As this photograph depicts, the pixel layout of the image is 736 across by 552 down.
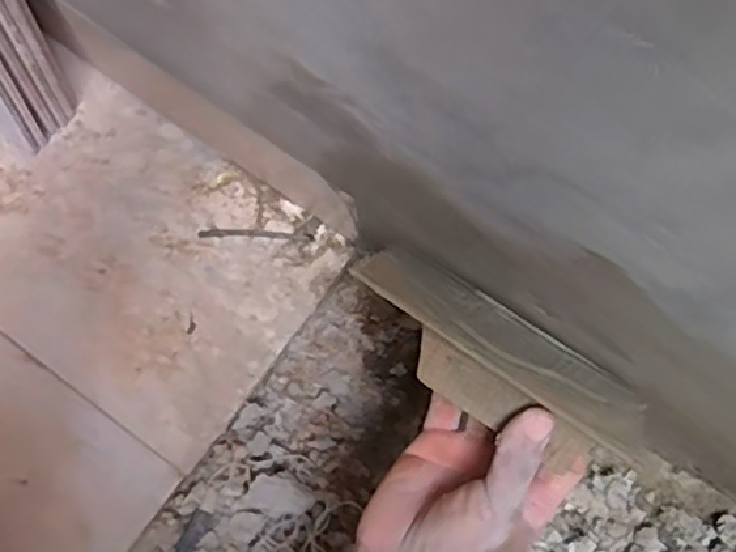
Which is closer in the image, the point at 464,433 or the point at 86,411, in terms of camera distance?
the point at 464,433

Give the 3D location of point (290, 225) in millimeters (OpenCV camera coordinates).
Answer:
(-58, -38, 563)

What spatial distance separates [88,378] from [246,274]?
0.134 meters

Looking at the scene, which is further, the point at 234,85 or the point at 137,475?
the point at 137,475

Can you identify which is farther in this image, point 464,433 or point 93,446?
point 93,446

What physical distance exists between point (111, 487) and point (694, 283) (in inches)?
16.27

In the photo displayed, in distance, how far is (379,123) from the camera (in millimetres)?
341

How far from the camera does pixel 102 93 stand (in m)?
0.596

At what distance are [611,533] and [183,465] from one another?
30.7 cm

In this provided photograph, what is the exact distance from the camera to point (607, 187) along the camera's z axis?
0.261 m

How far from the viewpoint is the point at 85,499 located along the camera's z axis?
52.2cm

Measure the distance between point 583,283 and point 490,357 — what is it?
58 millimetres

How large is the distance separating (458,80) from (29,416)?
0.420 meters

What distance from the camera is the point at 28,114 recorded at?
0.552m

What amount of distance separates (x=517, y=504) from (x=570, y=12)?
239 millimetres

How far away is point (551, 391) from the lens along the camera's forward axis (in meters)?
0.362

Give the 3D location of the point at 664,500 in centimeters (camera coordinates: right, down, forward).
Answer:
(21.6, 16.3, 53.6)

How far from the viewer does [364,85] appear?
31.8cm

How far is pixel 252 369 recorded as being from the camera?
54.0cm

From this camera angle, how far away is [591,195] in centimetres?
27.2

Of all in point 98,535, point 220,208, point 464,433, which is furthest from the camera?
point 220,208

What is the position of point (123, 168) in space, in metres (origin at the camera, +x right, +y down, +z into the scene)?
(-0.187, -0.083, 0.578)

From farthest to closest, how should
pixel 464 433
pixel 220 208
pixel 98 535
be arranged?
1. pixel 220 208
2. pixel 98 535
3. pixel 464 433
